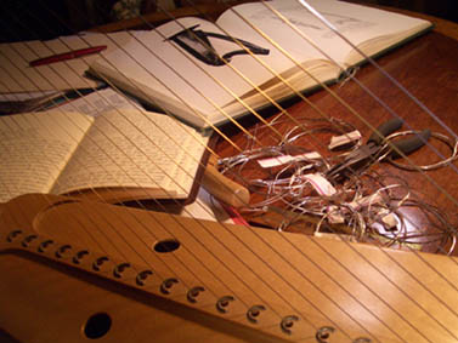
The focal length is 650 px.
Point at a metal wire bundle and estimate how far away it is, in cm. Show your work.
Pixel: (343, 199)
Edges: (224, 158), (454, 233)
Size in the image = sqrt((454 - 224)**2 + (233 - 158)**2) = 242 px
Real size ~ 28.4 cm
Depth = focal length * real size / size in the image = 650 * 28.4 / 242 = 76.3 cm
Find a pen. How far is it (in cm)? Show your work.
Pixel: (67, 56)
Edges: (28, 64), (105, 47)
Size in the image = sqrt((105 - 28)**2 + (64 - 47)**2) = 79 px
Real size ~ 12.8 cm
Depth = focal length * real size / size in the image = 650 * 12.8 / 79 = 105.3 cm
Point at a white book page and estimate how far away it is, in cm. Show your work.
Pixel: (187, 70)
Edges: (92, 68), (289, 66)
Size in the image = sqrt((289 - 92)**2 + (68 - 66)**2) = 197 px
Real size ~ 28.3 cm
Depth = focal length * real size / size in the image = 650 * 28.3 / 197 = 93.4 cm
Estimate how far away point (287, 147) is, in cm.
83.3
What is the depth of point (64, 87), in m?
0.986
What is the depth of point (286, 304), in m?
0.604
